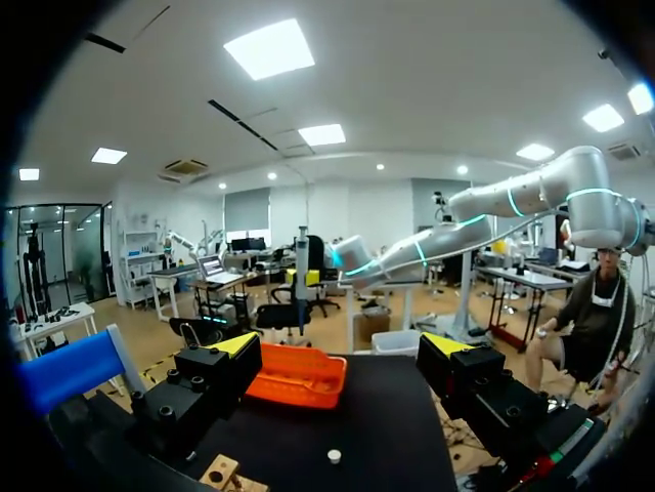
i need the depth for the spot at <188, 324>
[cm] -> 100.8 centimeters.
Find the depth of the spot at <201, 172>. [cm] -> 361.1 centimeters.
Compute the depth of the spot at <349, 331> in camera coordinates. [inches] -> 75.7 inches.
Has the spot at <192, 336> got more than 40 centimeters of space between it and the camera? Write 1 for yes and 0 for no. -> 1
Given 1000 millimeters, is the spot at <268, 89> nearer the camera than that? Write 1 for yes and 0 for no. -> 0
